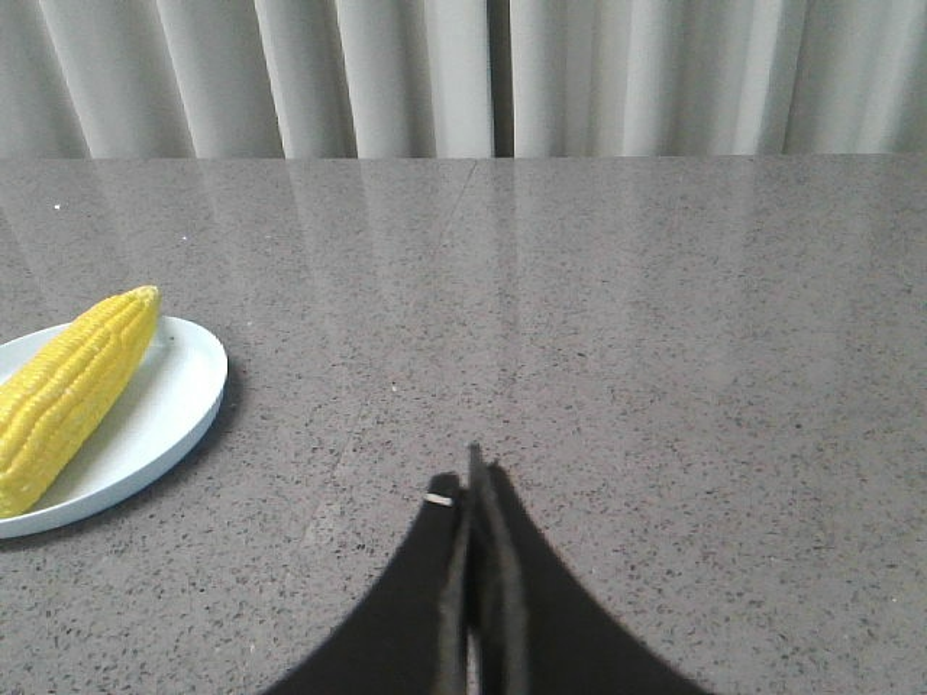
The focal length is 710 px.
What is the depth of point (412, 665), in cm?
6.5
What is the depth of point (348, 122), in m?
0.802
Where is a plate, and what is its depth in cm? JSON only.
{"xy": [165, 409], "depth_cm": 41.9}
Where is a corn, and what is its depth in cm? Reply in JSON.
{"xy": [60, 397], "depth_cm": 37.1}
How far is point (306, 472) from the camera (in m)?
0.371
